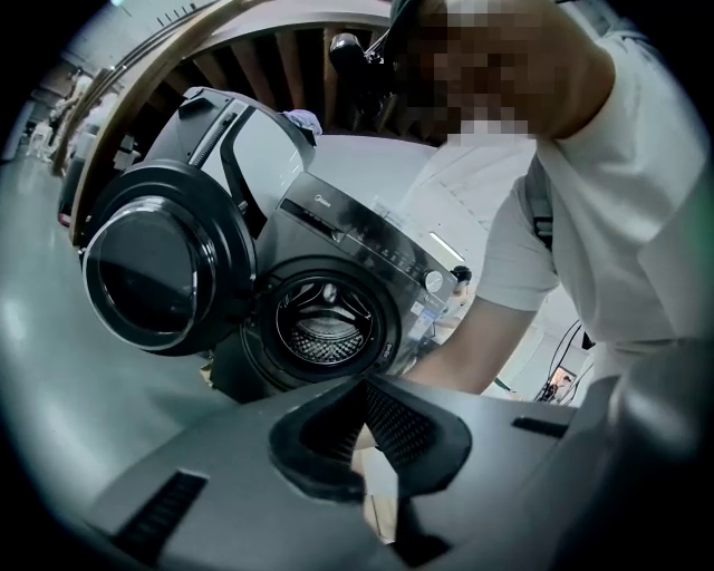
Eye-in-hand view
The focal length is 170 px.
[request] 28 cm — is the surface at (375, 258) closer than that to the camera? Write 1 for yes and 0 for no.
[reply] 0
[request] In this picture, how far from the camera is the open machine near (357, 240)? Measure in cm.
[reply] 43.9
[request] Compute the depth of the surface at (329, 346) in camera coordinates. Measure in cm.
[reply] 56.3
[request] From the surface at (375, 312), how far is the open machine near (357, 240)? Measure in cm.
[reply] 22.1
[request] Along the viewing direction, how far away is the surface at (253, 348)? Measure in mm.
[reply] 479
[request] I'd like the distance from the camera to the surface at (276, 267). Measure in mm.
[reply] 428
